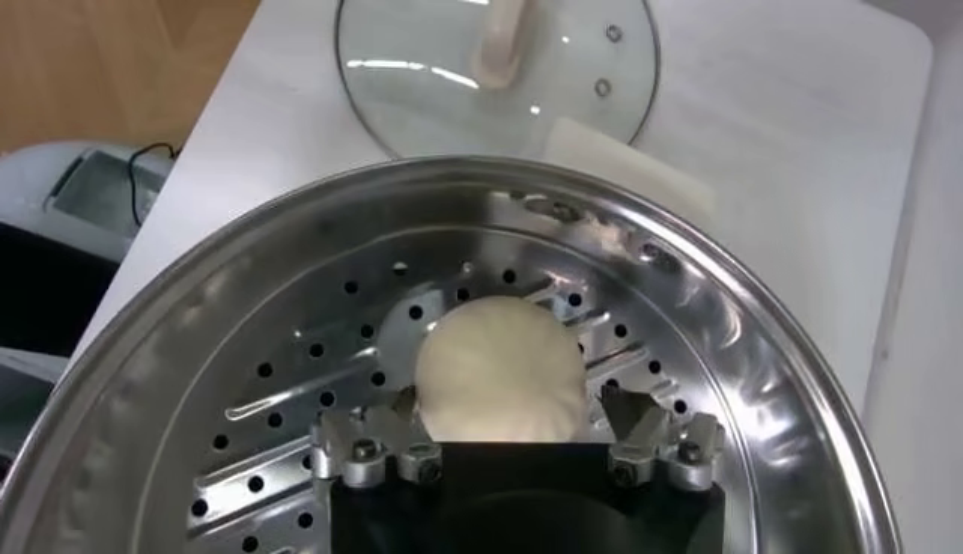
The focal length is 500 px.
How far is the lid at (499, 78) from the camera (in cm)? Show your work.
Actual span ≈ 27.4 cm
Endpoints: (343, 78), (655, 78)
Span in the image = 655 - 343 = 312 px
Depth = focal length × actual span / span in the image = 500 × 27.4 / 312 = 43.9 cm
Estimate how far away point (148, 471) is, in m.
0.197
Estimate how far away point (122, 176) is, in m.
0.961
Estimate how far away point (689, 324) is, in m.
0.220
